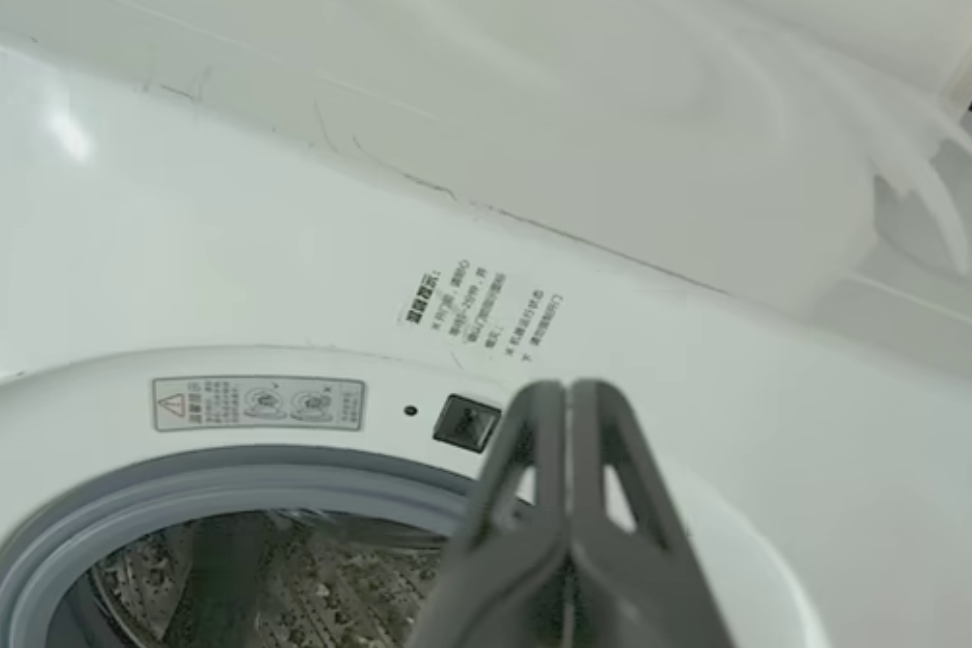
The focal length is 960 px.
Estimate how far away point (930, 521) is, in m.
0.386
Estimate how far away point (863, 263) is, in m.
0.404
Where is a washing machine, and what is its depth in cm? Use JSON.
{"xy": [70, 147], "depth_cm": 28.9}
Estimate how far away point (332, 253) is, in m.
0.311
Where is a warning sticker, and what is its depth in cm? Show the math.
Pixel: (199, 402)
Endpoints: (153, 404), (363, 404)
Span in the image = 363 - 153 = 210 px
Real span ≈ 8.2 cm
Depth = focal length × real span / span in the image = 960 × 8.2 / 210 = 37.5 cm
